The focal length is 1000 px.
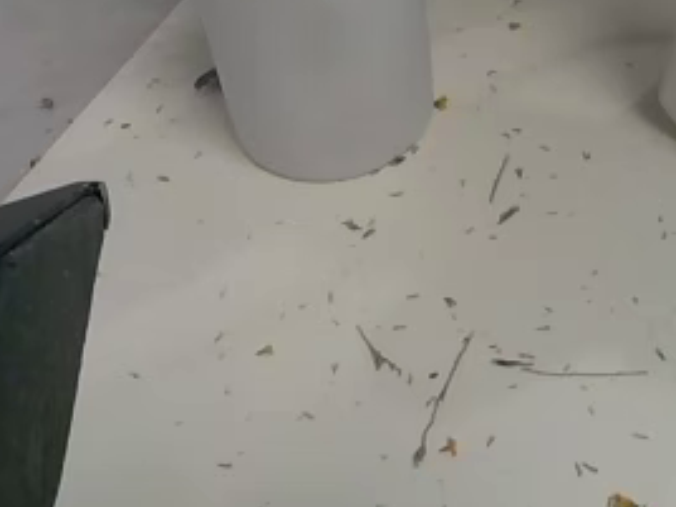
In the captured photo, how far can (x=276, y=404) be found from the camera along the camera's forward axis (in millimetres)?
280

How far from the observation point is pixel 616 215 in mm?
308

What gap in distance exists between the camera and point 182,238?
1.072 ft

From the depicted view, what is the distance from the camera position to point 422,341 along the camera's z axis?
0.29 m

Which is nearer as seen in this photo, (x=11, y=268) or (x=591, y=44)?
(x=11, y=268)

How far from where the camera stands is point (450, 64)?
1.202ft

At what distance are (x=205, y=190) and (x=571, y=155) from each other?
0.407 ft

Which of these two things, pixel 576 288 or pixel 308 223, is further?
pixel 308 223

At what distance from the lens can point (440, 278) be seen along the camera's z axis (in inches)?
11.88

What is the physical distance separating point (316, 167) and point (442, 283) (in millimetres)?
61

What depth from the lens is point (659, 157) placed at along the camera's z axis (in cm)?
32.1

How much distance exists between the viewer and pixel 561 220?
0.31 m

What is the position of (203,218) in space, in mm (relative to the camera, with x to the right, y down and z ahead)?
(-45, -12, 332)

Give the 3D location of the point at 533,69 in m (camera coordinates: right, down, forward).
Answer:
(0.072, -0.068, 0.359)

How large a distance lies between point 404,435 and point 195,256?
95mm

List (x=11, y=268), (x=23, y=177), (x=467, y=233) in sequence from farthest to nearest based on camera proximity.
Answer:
(x=23, y=177), (x=467, y=233), (x=11, y=268)

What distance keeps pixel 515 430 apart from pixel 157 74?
0.674 ft

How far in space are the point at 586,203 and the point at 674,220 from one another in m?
0.03

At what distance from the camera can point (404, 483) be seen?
260 millimetres

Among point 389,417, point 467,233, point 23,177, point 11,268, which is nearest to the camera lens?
point 11,268

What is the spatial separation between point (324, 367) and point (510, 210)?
8.0cm

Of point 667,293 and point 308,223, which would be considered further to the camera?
point 308,223

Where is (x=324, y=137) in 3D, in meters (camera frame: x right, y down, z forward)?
(-0.004, -0.038, 0.319)
